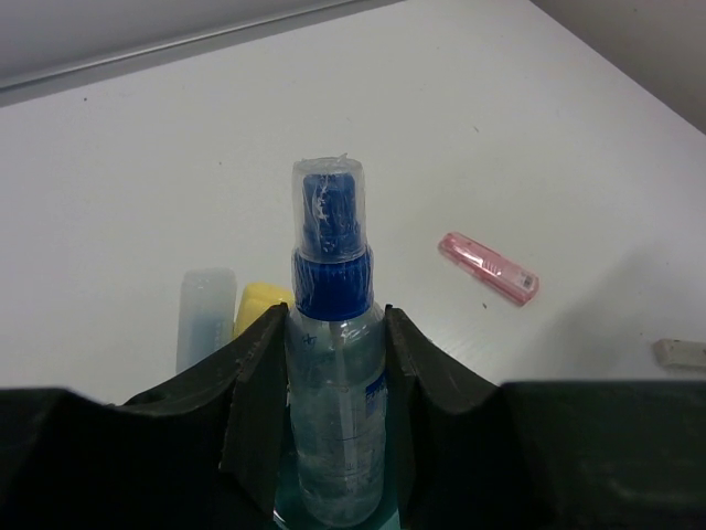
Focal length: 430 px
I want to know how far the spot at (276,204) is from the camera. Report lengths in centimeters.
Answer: approximately 35.7 centimetres
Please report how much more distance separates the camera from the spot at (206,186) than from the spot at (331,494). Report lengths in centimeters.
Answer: approximately 20.1 centimetres
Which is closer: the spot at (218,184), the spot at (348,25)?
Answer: the spot at (218,184)
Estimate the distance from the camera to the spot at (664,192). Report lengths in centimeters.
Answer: approximately 45.1 centimetres
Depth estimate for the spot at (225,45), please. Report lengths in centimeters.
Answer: approximately 45.0 centimetres
